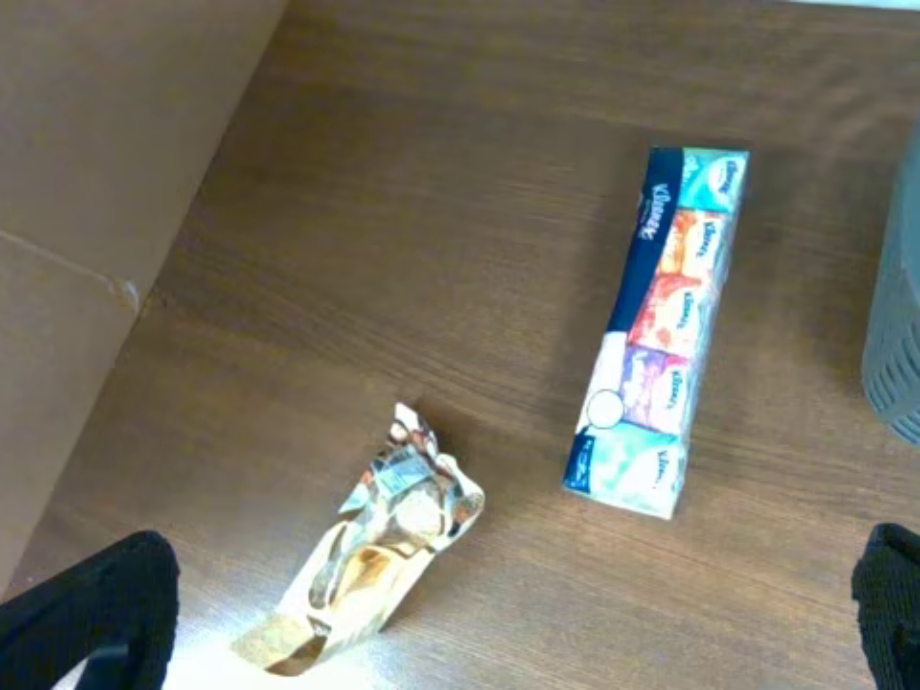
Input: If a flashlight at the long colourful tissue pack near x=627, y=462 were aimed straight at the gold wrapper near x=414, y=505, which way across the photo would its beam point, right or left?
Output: Left.
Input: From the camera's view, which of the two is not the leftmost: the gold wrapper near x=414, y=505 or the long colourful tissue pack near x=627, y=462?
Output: The long colourful tissue pack.
